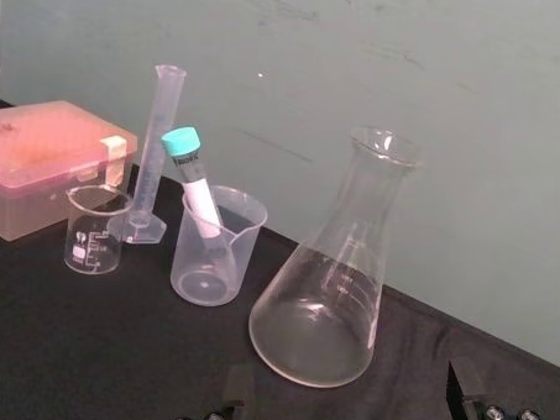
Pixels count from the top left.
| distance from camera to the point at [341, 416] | 285 mm |
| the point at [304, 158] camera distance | 694 mm |
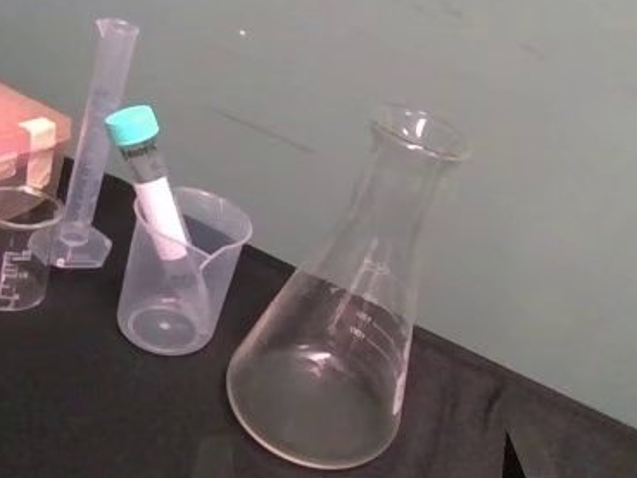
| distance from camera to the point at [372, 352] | 290 mm |
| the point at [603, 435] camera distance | 387 mm |
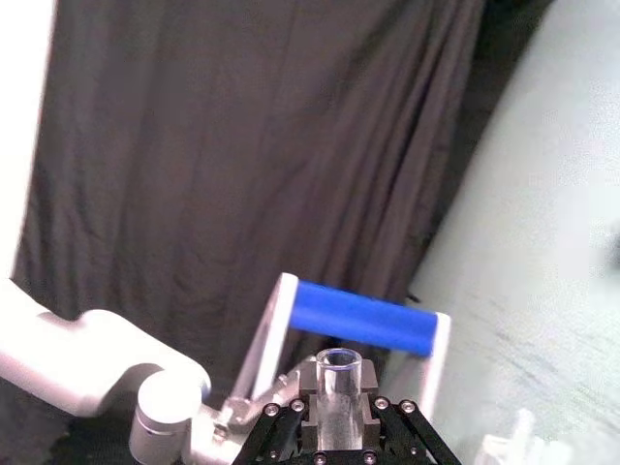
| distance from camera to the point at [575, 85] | 962 mm |
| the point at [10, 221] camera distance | 1213 mm |
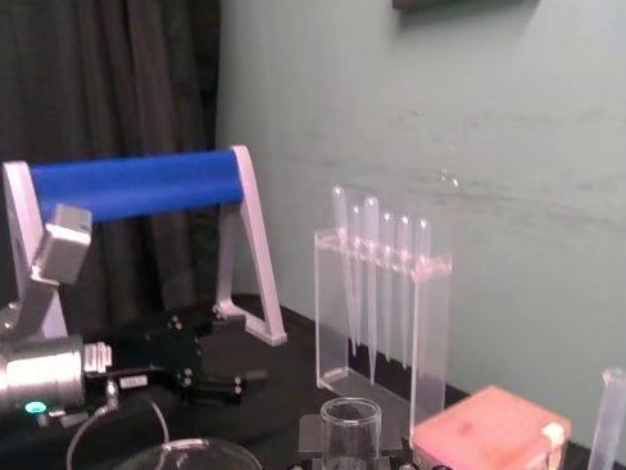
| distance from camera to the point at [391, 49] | 927 mm |
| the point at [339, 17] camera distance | 1021 mm |
